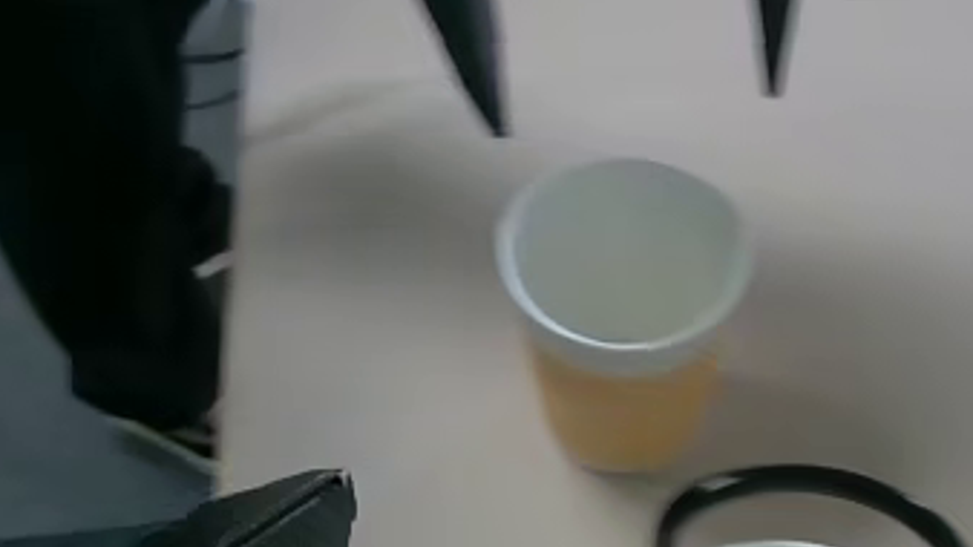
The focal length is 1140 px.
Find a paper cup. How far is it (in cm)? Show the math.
Position in the image: (626, 251)
Opposite edges: (594, 164), (685, 444)
Size in the image = √((685 - 594)² + (444 - 164)²) = 294 px
Physical size ≈ 9.5 cm
Distance = focal length · physical size / size in the image = 1140 · 9.5 / 294 = 36.8 cm
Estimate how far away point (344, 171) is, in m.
0.458
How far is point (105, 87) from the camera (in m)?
0.830
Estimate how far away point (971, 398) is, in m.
0.396
